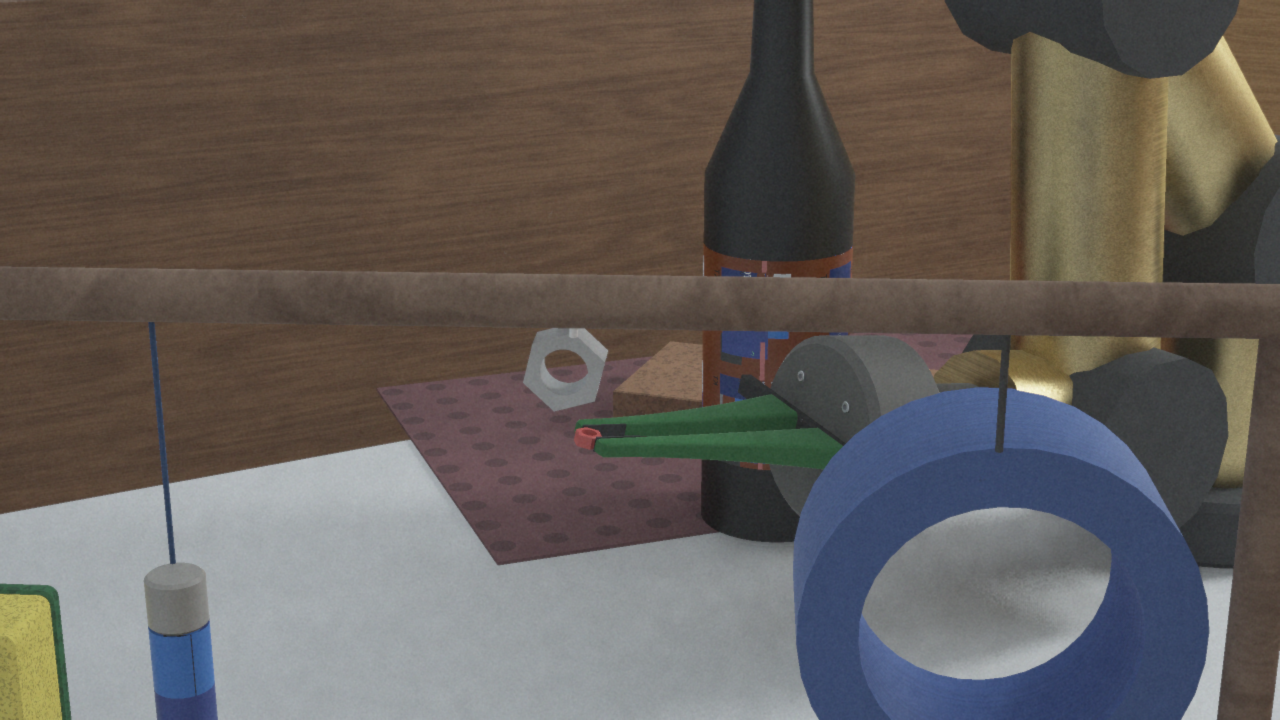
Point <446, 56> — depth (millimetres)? 1399
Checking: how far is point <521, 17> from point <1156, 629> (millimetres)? 1029
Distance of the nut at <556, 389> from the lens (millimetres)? 470
